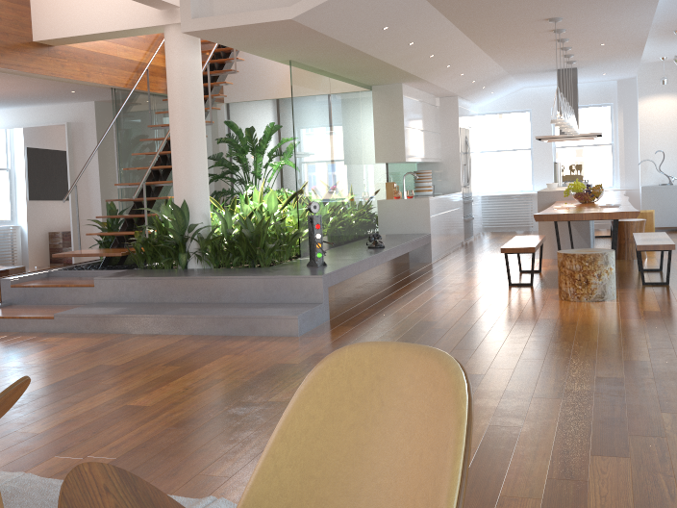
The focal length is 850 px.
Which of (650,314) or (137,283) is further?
(137,283)

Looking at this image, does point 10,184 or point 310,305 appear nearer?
point 310,305

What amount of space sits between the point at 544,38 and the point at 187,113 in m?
4.17

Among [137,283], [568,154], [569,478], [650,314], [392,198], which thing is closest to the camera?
[569,478]

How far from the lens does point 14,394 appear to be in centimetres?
276

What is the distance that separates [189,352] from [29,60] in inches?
151

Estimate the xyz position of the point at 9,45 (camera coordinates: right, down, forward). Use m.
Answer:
(-3.02, -1.91, 7.63)

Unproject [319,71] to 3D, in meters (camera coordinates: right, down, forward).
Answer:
(-0.20, -1.91, 8.87)

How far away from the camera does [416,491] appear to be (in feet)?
5.80

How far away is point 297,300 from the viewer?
6755 mm

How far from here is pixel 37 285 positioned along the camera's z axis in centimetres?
748

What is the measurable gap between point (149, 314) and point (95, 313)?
50 centimetres

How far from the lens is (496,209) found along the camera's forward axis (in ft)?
51.1

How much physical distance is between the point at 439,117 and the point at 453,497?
38.6 ft

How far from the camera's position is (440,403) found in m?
1.82

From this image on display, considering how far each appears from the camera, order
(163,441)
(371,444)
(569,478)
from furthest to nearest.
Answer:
(163,441) → (569,478) → (371,444)

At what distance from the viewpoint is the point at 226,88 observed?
39.5 feet

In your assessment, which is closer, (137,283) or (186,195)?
(137,283)

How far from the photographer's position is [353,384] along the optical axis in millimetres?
1989

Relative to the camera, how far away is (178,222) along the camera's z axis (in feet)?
25.0

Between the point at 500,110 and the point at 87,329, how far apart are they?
10466mm

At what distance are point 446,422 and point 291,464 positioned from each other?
39 centimetres

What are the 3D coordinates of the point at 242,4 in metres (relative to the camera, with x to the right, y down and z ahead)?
(-0.71, -1.85, 6.25)
